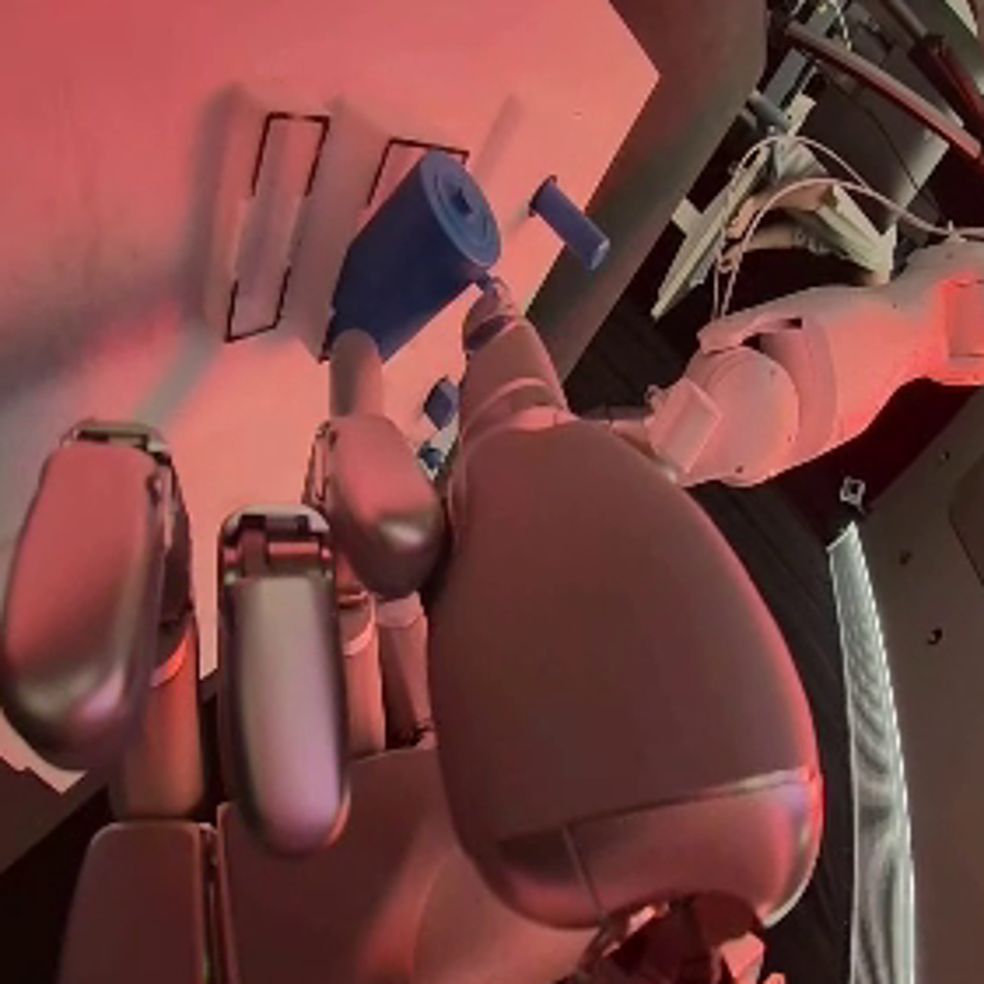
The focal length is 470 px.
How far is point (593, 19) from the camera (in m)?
0.163
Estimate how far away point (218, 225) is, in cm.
10.4
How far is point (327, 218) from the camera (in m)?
0.118
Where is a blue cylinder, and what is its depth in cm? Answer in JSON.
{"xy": [432, 239], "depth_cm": 11.8}
